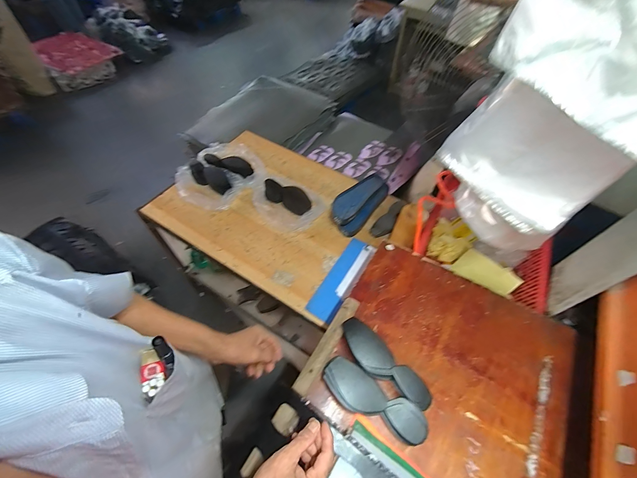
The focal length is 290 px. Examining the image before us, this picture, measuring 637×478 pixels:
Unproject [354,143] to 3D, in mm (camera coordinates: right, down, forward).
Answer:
(248, -660, 2012)

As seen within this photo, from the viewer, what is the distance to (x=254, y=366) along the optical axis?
1.853 feet

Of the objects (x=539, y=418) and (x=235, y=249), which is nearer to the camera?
(x=539, y=418)

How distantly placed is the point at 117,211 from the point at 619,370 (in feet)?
8.641

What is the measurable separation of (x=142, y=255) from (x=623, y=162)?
2024 mm

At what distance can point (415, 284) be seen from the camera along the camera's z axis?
71.4 centimetres

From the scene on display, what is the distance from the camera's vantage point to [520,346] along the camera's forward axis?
63.8 centimetres

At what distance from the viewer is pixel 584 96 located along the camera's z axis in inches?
10.59

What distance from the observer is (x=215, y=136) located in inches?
74.03

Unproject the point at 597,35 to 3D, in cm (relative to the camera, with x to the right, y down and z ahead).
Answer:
(24.8, -18.1, 25.8)

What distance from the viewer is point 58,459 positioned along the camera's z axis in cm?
18.1

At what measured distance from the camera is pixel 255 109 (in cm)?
187.6

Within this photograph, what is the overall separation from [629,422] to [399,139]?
245.5 cm

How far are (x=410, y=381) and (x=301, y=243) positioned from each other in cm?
59.6

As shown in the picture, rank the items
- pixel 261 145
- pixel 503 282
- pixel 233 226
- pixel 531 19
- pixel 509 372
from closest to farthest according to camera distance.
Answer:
pixel 531 19 → pixel 509 372 → pixel 503 282 → pixel 233 226 → pixel 261 145

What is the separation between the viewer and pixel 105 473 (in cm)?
20.7

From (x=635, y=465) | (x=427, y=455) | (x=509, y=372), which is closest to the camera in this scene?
(x=635, y=465)

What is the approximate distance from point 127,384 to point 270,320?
1.098 meters

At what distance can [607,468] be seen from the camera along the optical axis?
416 millimetres

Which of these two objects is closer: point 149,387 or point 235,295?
point 149,387

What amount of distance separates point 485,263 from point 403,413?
0.546m

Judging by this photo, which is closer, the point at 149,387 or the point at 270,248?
the point at 149,387

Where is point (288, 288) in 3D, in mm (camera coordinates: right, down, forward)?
(-96, 160, 931)
